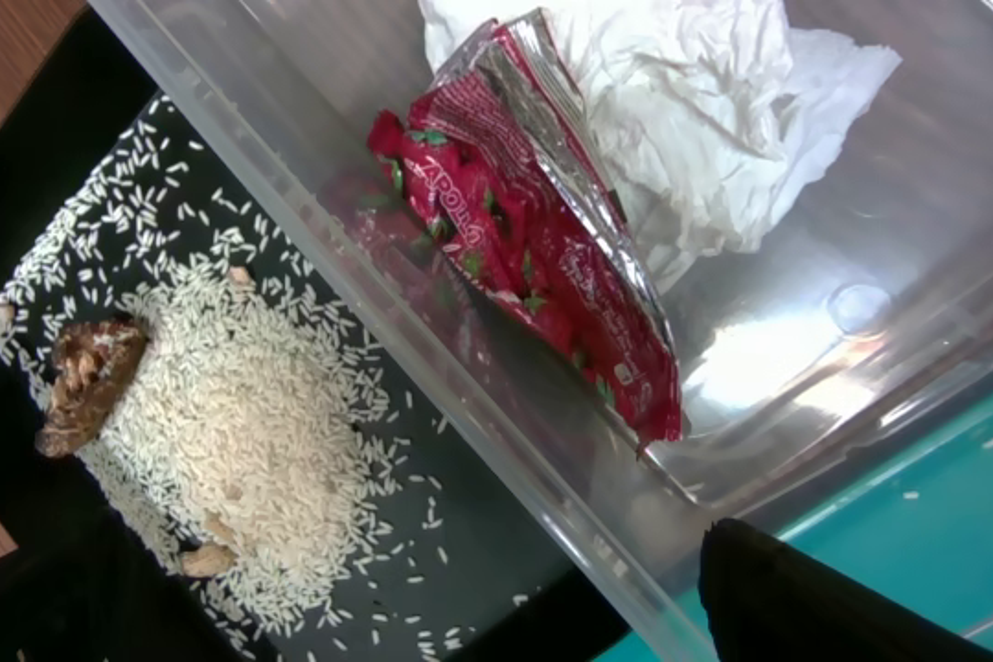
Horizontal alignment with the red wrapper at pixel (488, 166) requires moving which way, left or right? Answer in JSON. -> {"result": "right"}
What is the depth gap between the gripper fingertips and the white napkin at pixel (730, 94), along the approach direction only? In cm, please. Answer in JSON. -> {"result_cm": 10.5}
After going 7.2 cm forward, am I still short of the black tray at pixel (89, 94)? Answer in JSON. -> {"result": true}
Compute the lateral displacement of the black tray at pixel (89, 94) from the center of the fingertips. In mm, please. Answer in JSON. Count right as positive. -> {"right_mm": -127}
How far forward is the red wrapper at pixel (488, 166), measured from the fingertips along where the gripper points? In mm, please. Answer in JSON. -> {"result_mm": 108}
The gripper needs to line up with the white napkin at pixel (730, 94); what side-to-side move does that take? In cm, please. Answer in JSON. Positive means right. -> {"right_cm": 8.6}
